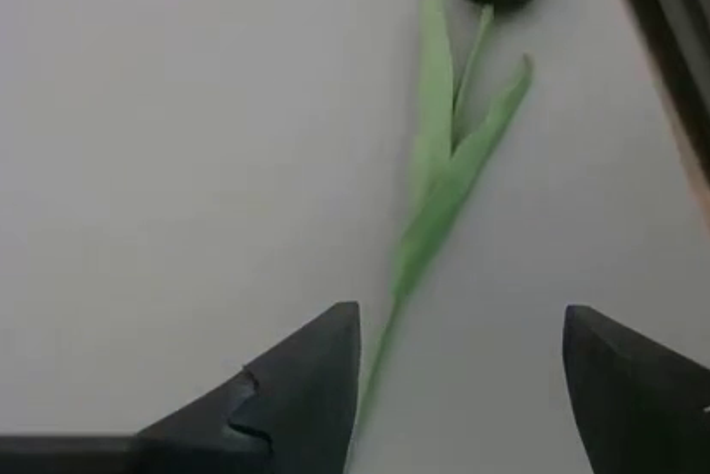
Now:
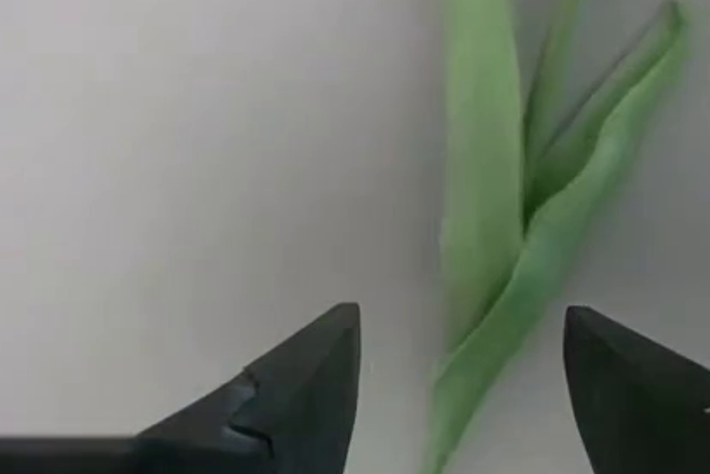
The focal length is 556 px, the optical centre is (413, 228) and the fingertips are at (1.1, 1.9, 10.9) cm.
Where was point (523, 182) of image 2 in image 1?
[452, 129]
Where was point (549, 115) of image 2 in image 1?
[465, 98]
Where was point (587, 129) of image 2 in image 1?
[483, 106]
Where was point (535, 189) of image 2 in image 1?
[457, 133]
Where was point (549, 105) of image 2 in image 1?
[467, 93]
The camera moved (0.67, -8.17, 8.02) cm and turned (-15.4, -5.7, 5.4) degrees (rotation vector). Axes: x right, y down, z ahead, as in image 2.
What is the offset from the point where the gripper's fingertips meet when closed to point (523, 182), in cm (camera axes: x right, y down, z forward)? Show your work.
Same point in image 1: (452, 129)
Lens distortion: small
With the camera's turn undone = (452, 129) rotated by (15.4, 5.7, -5.4) degrees = (497, -46)
Disparity in y = -46 - 182 = -228 px
Pixels from centre = -46 - 228 = -274 px
Depth = (focal length × move down - pixels from centre × move ahead) / disparity = (556 × (-8.17) - (-274) × 8.02) / (-228) = (-4542.52 - (-2197.48)) / (-228) = -2345.04 / (-228) = 10.3 cm
Right of the camera = (x - centre x) × depth / focal length = (523 - 413) × 10.3 / 556 = 2.0 cm
Down from the camera = (y - centre y) × depth / focal length = (182 - 228) × 10.3 / 556 = -0.9 cm
Offset = (right, down, depth) - fingertips = (2.0, -0.9, 10.3) - (1.1, 1.9, 10.9) = (0.9, -2.8, -0.6) cm
Between the fingers? no
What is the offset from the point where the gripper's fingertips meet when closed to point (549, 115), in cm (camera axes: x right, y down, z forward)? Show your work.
Same point in image 1: (465, 98)
Lens distortion: small
With the camera's turn undone = (465, 98) rotated by (15.4, 5.7, -5.4) degrees = (509, -86)
Disparity in y = -86 - 115 = -201 px
Pixels from centre = -86 - 228 = -314 px
Depth = (focal length × move down - pixels from centre × move ahead) / disparity = (556 × (-8.17) - (-314) × 8.02) / (-201) = (-4542.52 - (-2518.28)) / (-201) = -2024.24 / (-201) = 10.1 cm
Right of the camera = (x - centre x) × depth / focal length = (549 - 413) × 10.1 / 556 = 2.5 cm
Down from the camera = (y - centre y) × depth / focal length = (115 - 228) × 10.1 / 556 = -2.1 cm
Offset = (right, down, depth) - fingertips = (2.5, -2.1, 10.1) - (1.1, 1.9, 10.9) = (1.4, -4.0, -0.8) cm
Between the fingers? no
